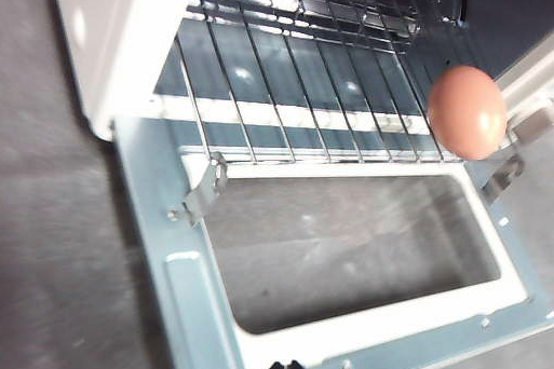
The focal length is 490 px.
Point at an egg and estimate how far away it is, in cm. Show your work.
Pixel: (467, 109)
Edge pixels: (467, 66), (467, 159)
Span in pixels = 159 − 66 = 93 px
Physical span ≈ 6.2 cm
Depth = focal length × physical span ÷ span in pixels = 490 × 6.2 ÷ 93 = 32.7 cm
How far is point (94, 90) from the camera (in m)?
0.241
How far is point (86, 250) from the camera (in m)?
0.256
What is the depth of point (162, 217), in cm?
24.5
